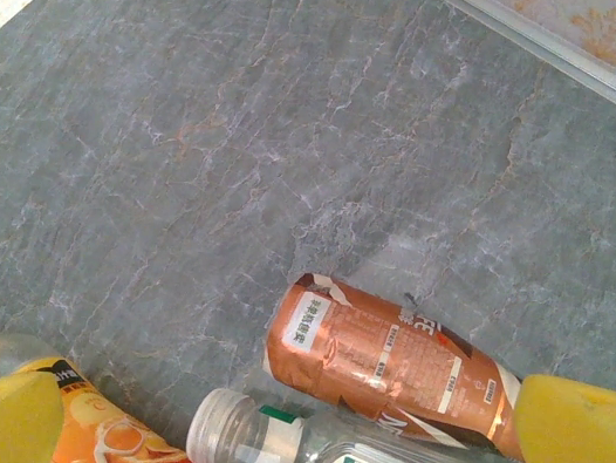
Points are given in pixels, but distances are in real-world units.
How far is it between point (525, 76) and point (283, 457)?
268 mm

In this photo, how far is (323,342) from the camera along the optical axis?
0.687 feet

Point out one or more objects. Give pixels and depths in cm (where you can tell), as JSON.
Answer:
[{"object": "copper-labelled bottle", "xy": [399, 368], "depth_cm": 20.4}, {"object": "clear white-capped bottle", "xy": [294, 450]}, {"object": "orange-juice bottle", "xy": [101, 443], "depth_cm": 22.7}]

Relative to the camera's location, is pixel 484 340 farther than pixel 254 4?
No

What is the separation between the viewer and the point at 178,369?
0.939 feet

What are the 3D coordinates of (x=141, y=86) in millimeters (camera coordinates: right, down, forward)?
(-139, -121, 370)

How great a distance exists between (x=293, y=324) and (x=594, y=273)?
0.548 feet

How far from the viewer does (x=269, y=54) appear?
35.0 centimetres

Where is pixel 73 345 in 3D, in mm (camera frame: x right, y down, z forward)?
(-162, 78, 309)

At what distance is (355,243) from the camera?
287 millimetres

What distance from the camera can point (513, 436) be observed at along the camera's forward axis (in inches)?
7.89

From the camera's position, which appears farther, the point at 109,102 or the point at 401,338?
the point at 109,102

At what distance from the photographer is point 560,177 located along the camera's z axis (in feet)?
0.89

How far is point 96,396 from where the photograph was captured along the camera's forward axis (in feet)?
0.84

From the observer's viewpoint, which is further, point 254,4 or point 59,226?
point 254,4

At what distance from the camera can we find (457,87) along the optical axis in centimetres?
30.5

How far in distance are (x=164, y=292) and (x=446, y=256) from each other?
18.3 centimetres

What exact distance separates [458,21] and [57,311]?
351 mm
